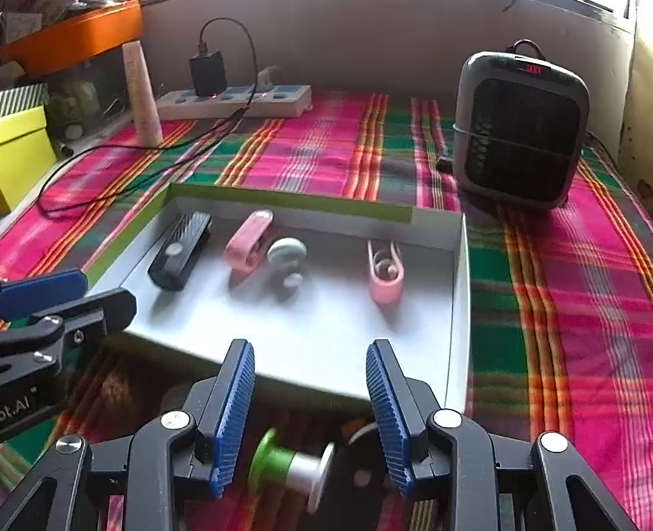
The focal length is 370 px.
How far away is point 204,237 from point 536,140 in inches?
10.84

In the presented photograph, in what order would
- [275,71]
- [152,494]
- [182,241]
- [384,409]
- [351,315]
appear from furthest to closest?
1. [275,71]
2. [182,241]
3. [351,315]
4. [384,409]
5. [152,494]

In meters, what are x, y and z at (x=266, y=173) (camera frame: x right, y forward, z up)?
(-0.058, 0.348, 0.090)

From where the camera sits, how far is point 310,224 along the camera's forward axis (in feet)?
0.91

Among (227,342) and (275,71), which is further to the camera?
(275,71)

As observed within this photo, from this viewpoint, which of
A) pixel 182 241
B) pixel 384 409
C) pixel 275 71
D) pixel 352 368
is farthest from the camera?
pixel 275 71

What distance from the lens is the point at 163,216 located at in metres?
0.28

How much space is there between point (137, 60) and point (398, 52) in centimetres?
39.8

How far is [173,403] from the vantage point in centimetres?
16.6

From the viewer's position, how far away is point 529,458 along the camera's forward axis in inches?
2.64

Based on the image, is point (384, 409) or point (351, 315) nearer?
point (384, 409)

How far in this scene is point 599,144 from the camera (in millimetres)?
437

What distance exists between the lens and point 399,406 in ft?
0.28

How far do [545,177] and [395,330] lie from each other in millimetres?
191

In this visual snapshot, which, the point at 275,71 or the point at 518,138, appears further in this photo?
the point at 275,71

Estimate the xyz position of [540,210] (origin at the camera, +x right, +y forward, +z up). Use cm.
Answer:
(20.2, 30.0, 5.0)

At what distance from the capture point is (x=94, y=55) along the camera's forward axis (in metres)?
0.42

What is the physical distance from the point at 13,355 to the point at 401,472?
0.12 meters

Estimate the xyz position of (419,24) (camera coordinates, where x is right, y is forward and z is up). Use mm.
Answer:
(154, 481, 382)

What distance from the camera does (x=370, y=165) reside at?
1.159 ft

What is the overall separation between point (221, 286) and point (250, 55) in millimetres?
501

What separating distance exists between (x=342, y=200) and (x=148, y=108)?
31.1 cm

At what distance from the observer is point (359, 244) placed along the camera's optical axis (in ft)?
0.88
